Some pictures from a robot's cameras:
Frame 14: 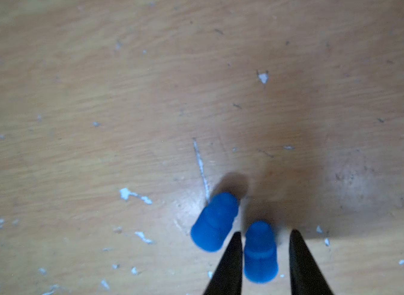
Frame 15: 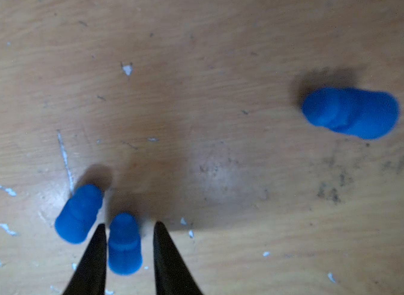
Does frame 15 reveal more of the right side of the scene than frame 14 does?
yes

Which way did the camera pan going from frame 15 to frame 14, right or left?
left

